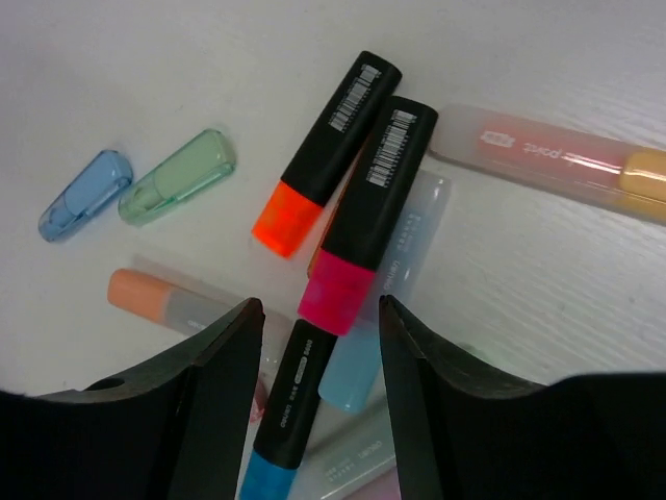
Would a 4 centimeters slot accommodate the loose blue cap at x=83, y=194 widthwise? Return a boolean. true
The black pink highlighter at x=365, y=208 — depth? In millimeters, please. around 174 millimeters
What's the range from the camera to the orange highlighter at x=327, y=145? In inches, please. around 7.6 inches
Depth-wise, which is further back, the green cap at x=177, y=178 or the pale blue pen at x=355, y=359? the green cap
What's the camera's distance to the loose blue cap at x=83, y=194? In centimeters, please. around 25.3 centimeters
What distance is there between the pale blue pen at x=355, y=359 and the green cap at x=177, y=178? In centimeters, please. around 13.8 centimeters
